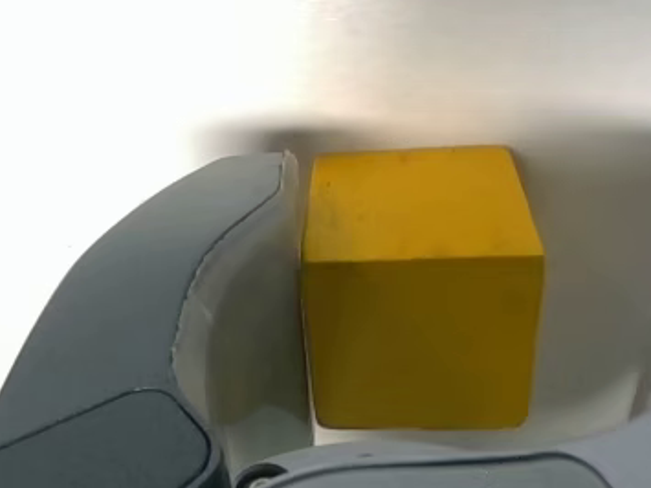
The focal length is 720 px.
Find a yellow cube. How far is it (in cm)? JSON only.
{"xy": [422, 248], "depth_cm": 11.5}
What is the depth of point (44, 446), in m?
0.072
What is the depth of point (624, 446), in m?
0.062
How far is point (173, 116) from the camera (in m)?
0.151
